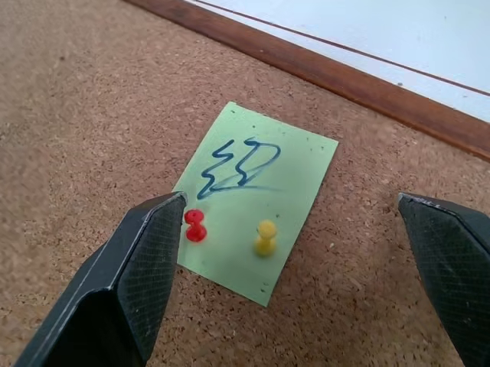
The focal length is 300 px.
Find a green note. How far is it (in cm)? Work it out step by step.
Pixel: (257, 167)
Opposite edges: (183, 171), (302, 224)
Size in the image = √((302 − 183)² + (224 − 171)²) = 130 px
Actual size ≈ 5.3 cm
Distance = focal length × actual size ÷ size in the image = 300 × 5.3 ÷ 130 = 12.2 cm
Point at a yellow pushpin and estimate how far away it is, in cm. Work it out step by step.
Pixel: (266, 241)
Opposite edges: (264, 256), (267, 219)
Size in the image = √((267 − 264)² + (256 − 219)²) = 37 px
Actual size ≈ 1.4 cm
Distance = focal length × actual size ÷ size in the image = 300 × 1.4 ÷ 37 = 11.4 cm
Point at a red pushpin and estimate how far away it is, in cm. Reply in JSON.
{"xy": [196, 232], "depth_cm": 11.0}
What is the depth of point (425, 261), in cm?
8.5
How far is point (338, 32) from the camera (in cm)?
17.4
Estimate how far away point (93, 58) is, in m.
0.166
